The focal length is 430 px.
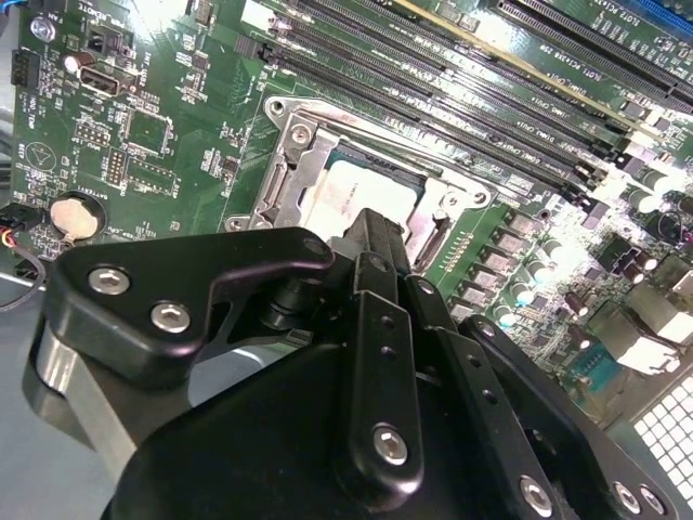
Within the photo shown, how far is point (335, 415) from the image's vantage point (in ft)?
0.234

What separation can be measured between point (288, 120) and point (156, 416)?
131 millimetres

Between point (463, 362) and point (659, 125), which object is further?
point (659, 125)

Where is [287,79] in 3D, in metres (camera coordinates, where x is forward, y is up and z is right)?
(0.167, 0.070, -0.022)

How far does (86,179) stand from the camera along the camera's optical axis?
0.611 ft

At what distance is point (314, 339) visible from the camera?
11.1cm

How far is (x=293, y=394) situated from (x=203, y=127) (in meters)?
0.138

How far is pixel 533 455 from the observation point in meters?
0.073

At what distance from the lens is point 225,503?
0.053m

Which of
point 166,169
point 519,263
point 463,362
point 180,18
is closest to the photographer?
point 463,362

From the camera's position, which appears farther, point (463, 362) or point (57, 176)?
point (57, 176)

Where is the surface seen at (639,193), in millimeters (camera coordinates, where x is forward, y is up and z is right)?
(186, 28, 129)

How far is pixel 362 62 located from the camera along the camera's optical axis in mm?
162

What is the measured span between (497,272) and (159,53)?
17.5 cm

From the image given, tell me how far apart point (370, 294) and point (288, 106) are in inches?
4.01

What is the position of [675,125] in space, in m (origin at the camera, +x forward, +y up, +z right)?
(0.176, 0.055, 0.138)

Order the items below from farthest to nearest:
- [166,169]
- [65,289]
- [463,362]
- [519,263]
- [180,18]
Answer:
[519,263]
[166,169]
[180,18]
[463,362]
[65,289]

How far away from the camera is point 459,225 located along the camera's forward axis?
7.81 inches

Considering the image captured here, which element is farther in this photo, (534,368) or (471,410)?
(534,368)

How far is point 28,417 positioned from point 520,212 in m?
0.216

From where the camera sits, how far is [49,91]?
6.63 inches

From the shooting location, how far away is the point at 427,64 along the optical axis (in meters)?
0.163

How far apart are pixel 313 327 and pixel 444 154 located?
4.12 inches
